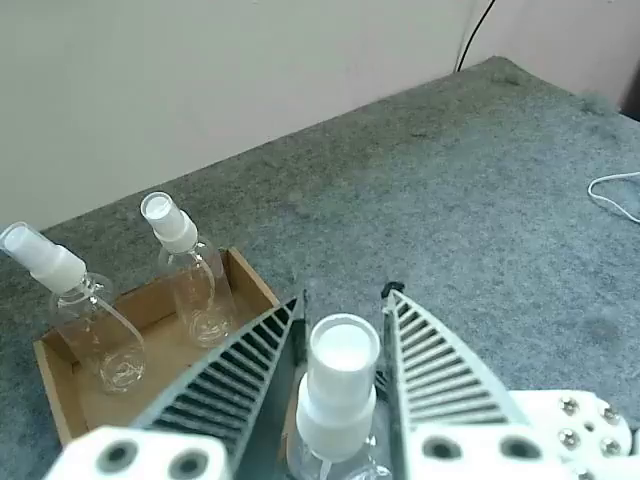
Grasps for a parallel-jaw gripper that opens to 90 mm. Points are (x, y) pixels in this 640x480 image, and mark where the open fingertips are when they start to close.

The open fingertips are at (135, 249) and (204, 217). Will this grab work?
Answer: Yes

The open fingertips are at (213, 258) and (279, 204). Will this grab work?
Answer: No

